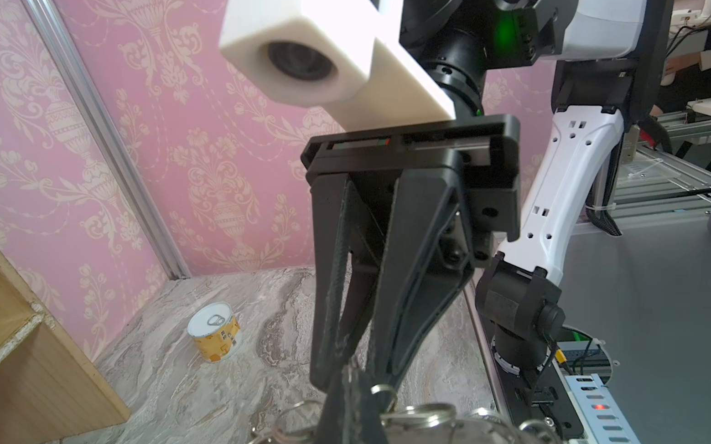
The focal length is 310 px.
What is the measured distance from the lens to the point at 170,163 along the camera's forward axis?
2.323ft

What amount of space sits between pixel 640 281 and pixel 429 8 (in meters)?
0.577

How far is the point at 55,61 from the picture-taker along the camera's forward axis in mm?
586

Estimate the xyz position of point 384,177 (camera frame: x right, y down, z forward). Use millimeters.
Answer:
(12, -18, 130)

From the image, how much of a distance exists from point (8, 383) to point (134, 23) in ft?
1.929

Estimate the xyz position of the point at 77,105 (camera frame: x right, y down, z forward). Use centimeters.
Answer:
(-58.3, -22.9, 62.5)

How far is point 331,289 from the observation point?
11.8 cm

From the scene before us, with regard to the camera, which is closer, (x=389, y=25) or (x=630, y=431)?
(x=389, y=25)

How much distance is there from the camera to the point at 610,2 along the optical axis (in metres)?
0.272

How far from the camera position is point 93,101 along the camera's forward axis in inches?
24.91

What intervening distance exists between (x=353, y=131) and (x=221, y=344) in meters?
0.504

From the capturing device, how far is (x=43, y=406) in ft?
1.451

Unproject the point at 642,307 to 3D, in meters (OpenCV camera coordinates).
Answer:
(0.424, 0.117, 0.467)

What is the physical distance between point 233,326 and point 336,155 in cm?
49.9

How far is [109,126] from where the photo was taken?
662mm

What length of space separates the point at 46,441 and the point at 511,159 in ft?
2.381

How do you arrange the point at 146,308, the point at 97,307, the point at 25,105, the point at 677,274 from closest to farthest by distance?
1. the point at 677,274
2. the point at 25,105
3. the point at 97,307
4. the point at 146,308

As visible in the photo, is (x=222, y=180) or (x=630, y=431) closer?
(x=630, y=431)

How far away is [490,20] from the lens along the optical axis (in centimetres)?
18.6

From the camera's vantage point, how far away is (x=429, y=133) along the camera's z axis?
130mm

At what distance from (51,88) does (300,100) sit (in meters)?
0.784

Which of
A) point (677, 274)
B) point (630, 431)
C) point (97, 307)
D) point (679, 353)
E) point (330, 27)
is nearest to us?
point (330, 27)

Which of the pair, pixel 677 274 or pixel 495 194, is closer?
pixel 495 194
